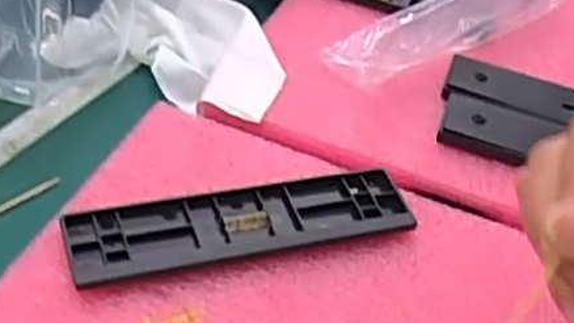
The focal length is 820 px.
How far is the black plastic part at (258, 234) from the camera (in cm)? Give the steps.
Endpoints: (66, 253), (404, 201)
Actual size ≈ 15.9 cm
Size in pixels = √((404 − 66)² + (253 − 201)²) = 342 px
Depth = focal length × actual size / size in pixels = 820 × 15.9 / 342 = 38.1 cm
